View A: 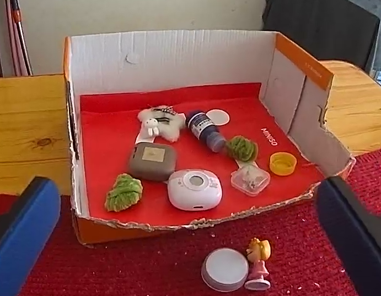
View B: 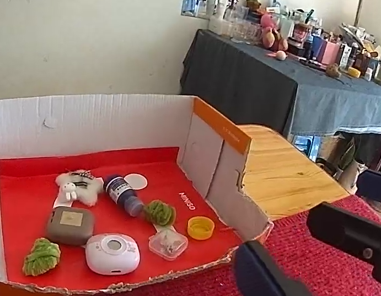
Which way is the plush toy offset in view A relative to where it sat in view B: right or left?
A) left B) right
B
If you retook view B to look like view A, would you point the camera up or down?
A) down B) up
A
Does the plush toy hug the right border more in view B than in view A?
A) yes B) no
B
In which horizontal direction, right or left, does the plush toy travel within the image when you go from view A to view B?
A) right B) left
B
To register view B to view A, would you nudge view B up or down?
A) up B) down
A
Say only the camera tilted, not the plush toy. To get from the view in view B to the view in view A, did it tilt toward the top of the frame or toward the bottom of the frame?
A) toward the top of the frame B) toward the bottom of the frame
B
